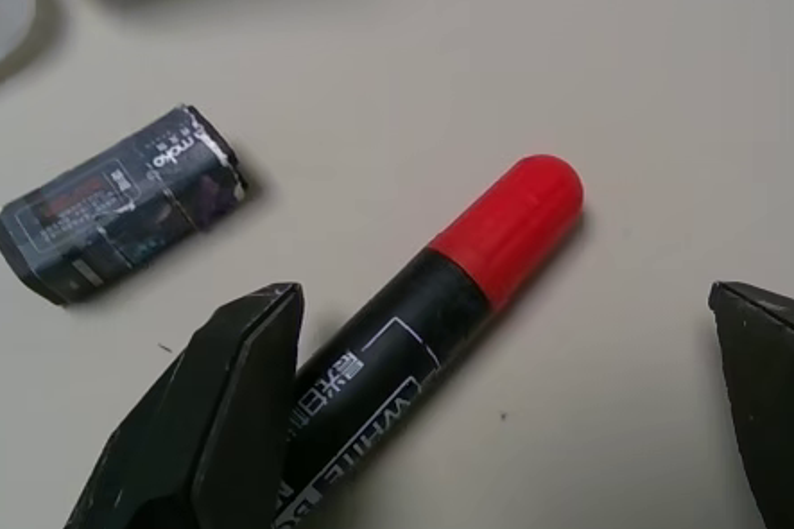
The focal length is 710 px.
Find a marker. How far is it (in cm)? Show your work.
Pixel: (366, 377)
Opposite edges: (370, 302), (438, 371)
Apparent span = √((438 - 370)² + (371 - 302)²) = 97 px
True span ≈ 1.7 cm
Depth = focal length · true span / apparent span = 710 · 1.7 / 97 = 12.4 cm
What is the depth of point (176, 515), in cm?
7.6
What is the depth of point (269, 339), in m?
0.10
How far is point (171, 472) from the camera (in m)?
0.08
